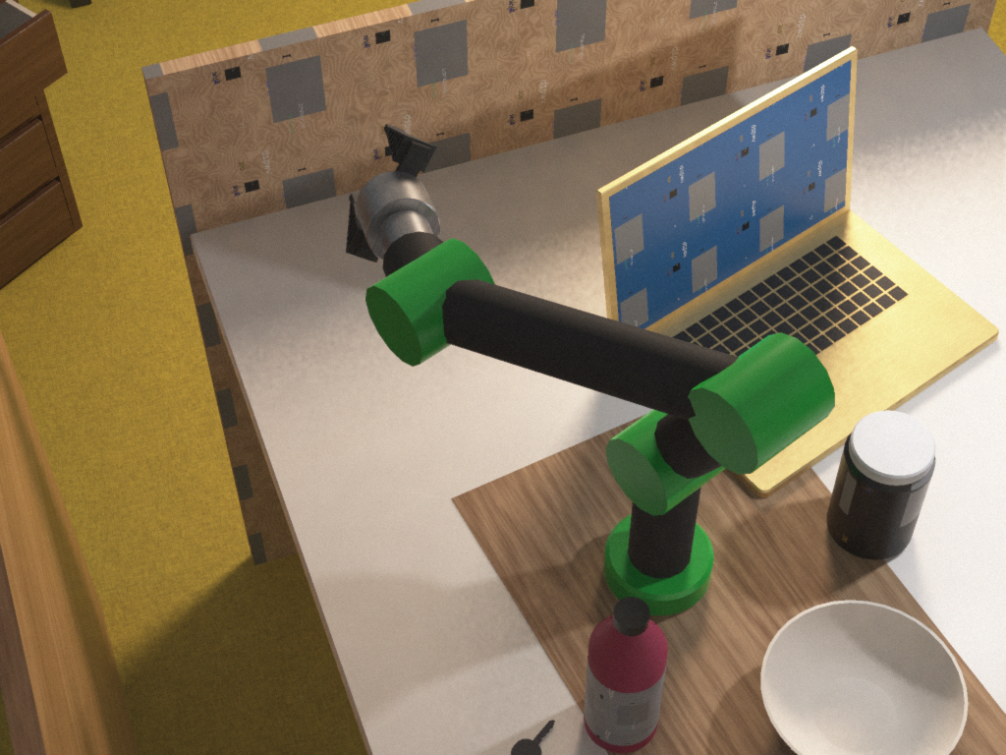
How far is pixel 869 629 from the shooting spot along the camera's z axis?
5.098 ft

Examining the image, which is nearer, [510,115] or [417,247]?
[417,247]

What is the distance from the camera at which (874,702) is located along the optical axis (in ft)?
5.036

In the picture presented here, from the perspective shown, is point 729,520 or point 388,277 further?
point 729,520

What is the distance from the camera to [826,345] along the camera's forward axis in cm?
178.8

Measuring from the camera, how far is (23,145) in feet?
8.695

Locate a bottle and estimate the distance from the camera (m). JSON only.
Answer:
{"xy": [625, 678], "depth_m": 1.406}

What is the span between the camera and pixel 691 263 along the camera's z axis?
1785 mm

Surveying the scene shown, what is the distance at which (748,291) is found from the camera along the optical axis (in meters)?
1.837

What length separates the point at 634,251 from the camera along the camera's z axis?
1.715 m

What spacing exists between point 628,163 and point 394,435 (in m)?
0.475

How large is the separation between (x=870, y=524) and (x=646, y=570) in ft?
0.708

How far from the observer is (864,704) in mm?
1534

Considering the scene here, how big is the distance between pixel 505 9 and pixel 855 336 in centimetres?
51.7

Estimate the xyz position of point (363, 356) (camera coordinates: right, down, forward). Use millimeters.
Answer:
(-150, -23, 1800)

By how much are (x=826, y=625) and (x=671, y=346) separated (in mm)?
375

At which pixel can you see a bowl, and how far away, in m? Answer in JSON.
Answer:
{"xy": [863, 683], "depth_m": 1.547}

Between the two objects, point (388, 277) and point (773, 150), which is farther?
point (773, 150)

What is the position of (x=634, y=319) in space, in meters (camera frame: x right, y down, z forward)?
(0.138, -0.062, 1.774)
